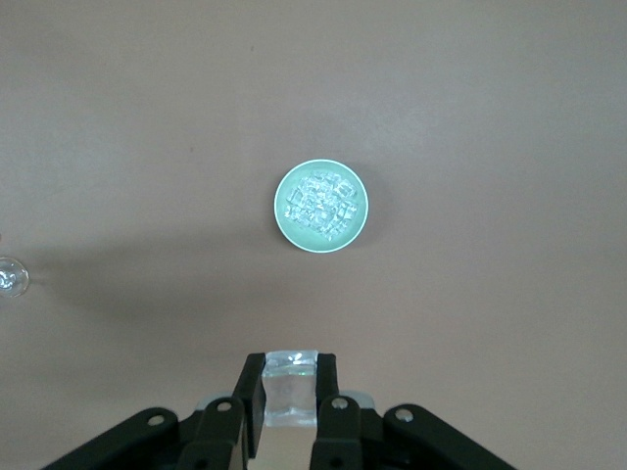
Compute the depth of the green bowl located at <304, 237> in camera coordinates. [centimeters] -> 57.4
Across, is the green bowl located at <304, 237> bigger than 29cm? -> No
